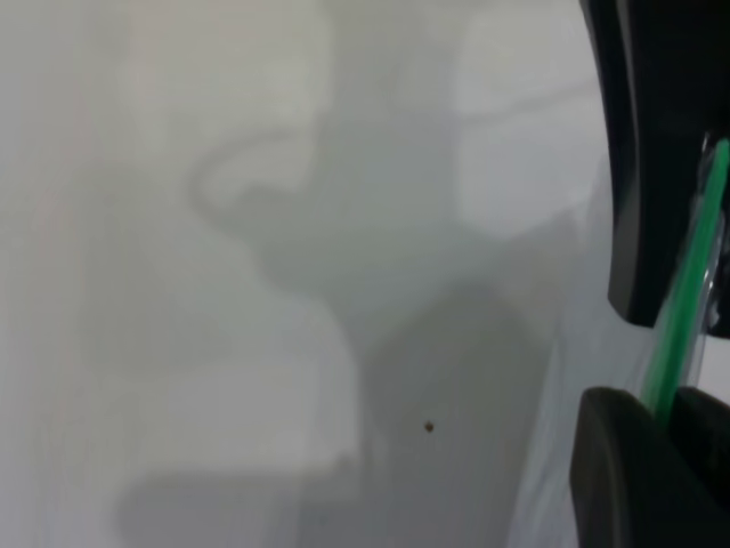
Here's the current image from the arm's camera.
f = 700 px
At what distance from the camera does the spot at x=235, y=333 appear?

30.7 centimeters.

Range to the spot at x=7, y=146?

31.4 centimeters.

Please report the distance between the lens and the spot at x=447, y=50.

37.8 centimeters.

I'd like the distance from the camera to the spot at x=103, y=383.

28.9 centimeters.

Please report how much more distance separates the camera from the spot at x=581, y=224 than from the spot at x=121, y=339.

6.3 centimeters.

